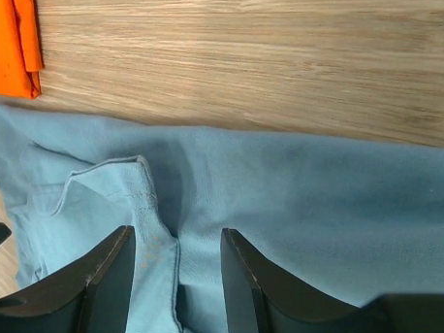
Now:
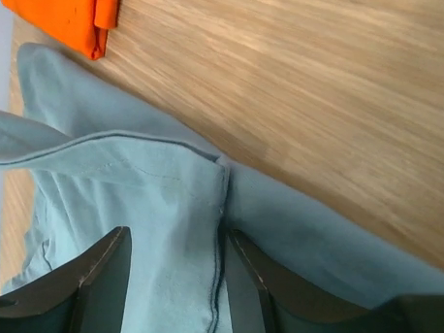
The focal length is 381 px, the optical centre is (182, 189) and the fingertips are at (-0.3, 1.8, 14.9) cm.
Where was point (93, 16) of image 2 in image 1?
[24, 64]
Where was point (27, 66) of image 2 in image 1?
out of view
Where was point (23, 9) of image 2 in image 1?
out of view
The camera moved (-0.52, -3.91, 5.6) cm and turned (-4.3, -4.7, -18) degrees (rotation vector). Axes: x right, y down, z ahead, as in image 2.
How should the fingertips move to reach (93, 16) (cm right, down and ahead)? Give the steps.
Same point in image 1: (24, 64)
Lens distortion: small
Without the rotation = (24, 64) rotated by (4.3, 4.7, 18) degrees = (105, -3)
Shift in y = -3 − 16 = -19 px
Pixels from centre = -3 − 189 = -192 px
Depth = (focal length × move down − pixels from centre × move ahead) / shift = (381 × (-3.91) − (-192) × 5.6) / (-19) = (-1489.71 − (-1075.2)) / (-19) = -414.51 / (-19) = 21.8 cm
Right of the camera = (x − centre x) × depth / focal length = (93 − 182) × 21.8 / 381 = -5.1 cm
Down from the camera = (y − centre y) × depth / focal length = (16 − 189) × 21.8 / 381 = -9.9 cm
From the fingertips = (right, down, depth) − fingertips = (-5.1, -9.9, 21.8) − (-0.3, 1.8, 14.9) = (-4.8, -11.7, 6.9) cm
Is that point where the fingertips would close? no
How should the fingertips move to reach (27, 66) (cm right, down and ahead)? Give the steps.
Same point in image 1: out of view, so can't triangulate
Estimated depth ≈ 30.3 cm
Right of the camera ≈ -12.5 cm
Down from the camera ≈ -9.9 cm
From the fingertips = (right, down, depth) − fingertips = (-12.5, -9.9, 30.3) − (-0.3, 1.8, 14.9) = (-12.2, -11.7, 15.4) cm
Is that point where the fingertips would close? no
